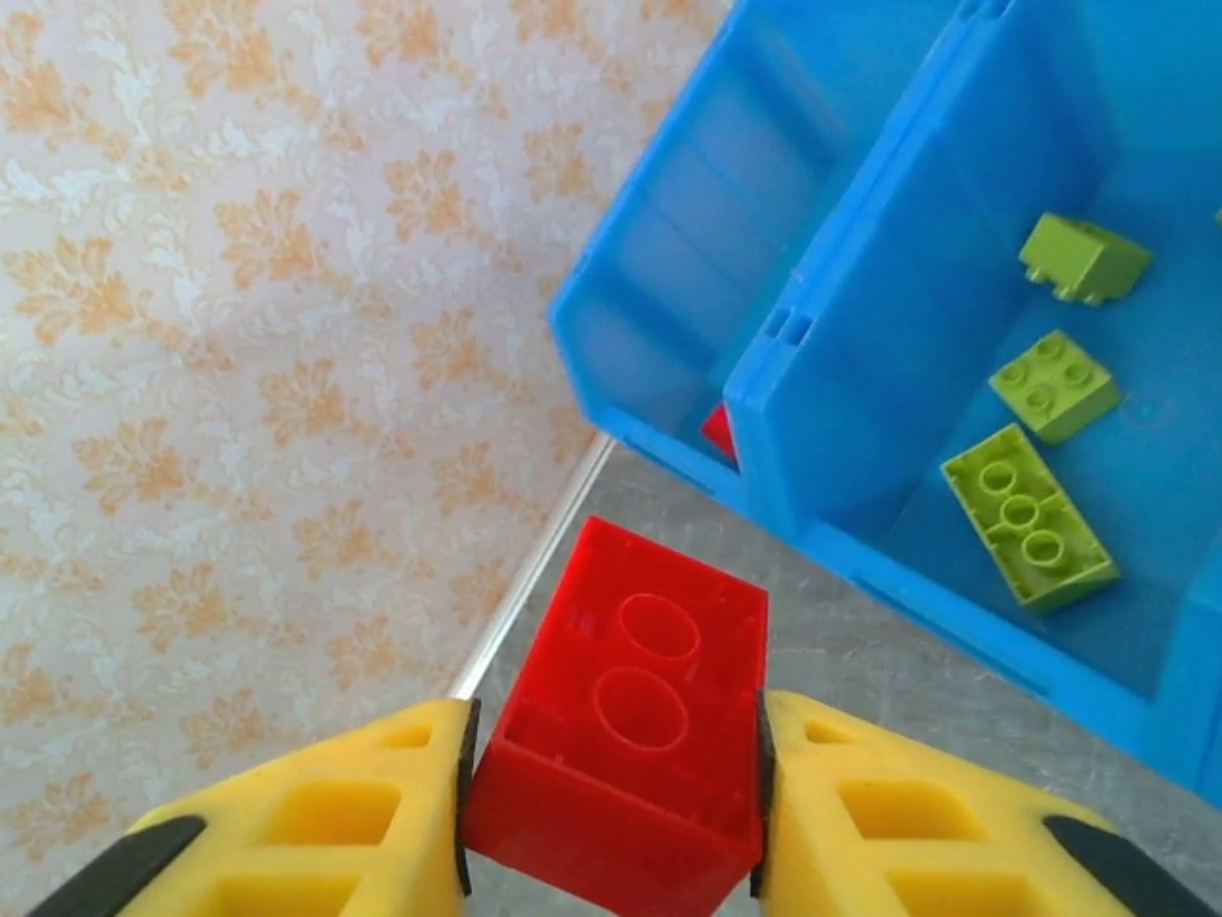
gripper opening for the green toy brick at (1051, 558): 1.3 in
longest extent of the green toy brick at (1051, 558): 2.6 in
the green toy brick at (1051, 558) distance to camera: 10.3 in
